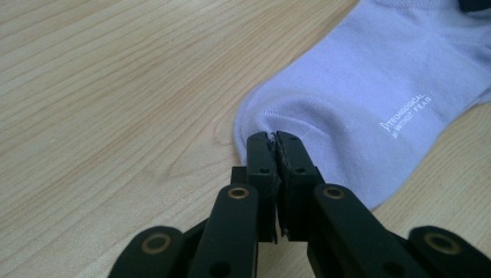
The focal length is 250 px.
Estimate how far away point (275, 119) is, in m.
0.108
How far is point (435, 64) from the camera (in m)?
0.138
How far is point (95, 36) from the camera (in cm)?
14.4
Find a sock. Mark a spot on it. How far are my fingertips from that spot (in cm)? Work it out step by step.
Where the fingertips would meet: at (267, 155), depth: about 11.4 cm
Sock: at (368, 95), depth: about 12.6 cm
Ahead = object depth - fingertip depth = 12.6 - 11.4 = 1.2 cm
Right of the fingertips: about 5.2 cm
Down from the fingertips: about -2.9 cm
Total distance = sqrt(ahead^2 + right^2 + down^2) = sqrt(1.2^2 + 5.2^2 + (-2.9)^2) = 6.1 cm
